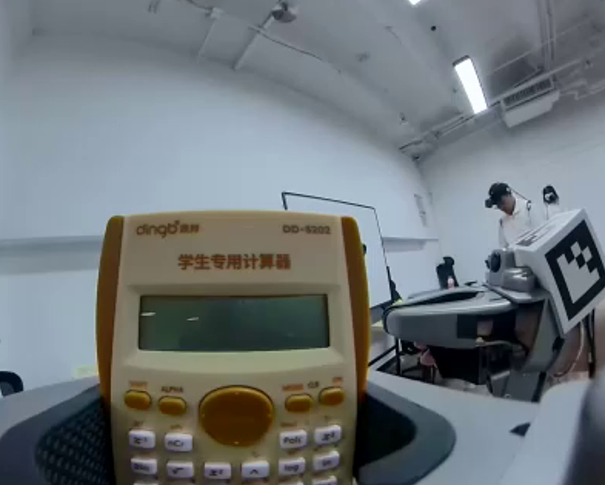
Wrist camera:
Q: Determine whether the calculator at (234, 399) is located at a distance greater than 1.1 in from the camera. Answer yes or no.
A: Yes.
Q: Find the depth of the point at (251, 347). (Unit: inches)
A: ~2.6 in.
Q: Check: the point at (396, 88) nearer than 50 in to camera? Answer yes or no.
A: No.
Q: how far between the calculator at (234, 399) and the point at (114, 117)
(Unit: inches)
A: ~63.7 in.
